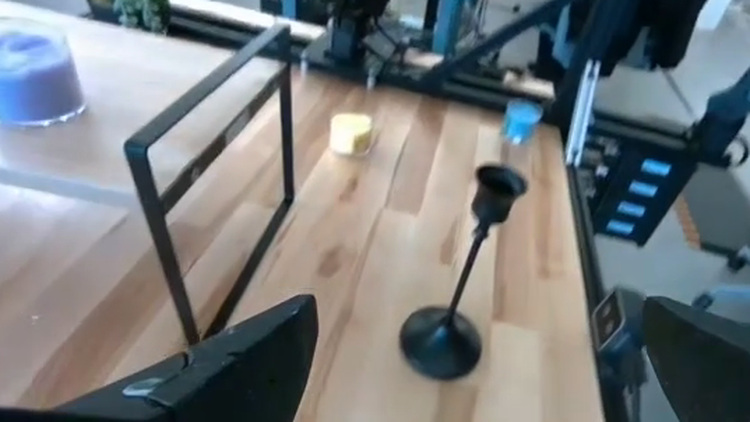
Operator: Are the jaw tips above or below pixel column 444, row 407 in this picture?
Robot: above
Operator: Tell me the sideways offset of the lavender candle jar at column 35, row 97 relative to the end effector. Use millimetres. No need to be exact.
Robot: left by 232 millimeters
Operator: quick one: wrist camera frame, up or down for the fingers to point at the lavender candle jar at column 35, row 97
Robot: up
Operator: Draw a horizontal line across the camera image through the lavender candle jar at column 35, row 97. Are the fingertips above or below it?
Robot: below
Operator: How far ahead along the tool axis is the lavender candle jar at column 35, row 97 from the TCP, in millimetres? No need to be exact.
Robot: approximately 162 millimeters
